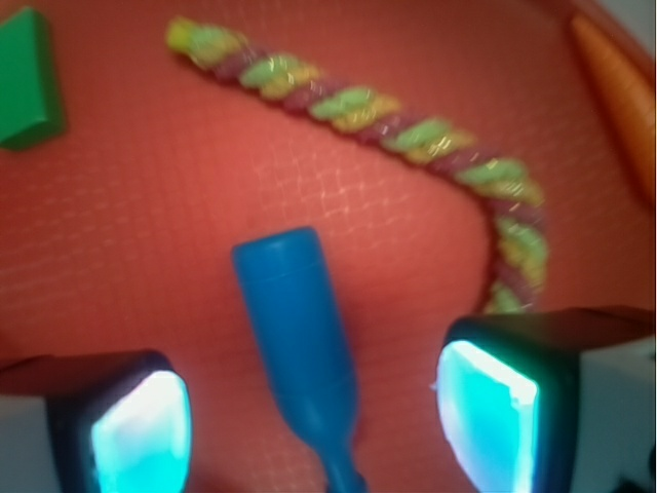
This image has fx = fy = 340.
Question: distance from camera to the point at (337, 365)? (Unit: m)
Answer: About 0.112m.

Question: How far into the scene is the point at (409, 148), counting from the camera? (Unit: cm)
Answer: About 12.7cm.

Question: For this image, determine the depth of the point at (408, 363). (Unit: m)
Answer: About 0.138m.

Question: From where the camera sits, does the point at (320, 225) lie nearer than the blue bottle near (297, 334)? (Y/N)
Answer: N.

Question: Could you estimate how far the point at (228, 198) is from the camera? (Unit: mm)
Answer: About 136mm.

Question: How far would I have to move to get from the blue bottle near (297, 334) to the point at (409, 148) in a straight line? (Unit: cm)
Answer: About 8.0cm.

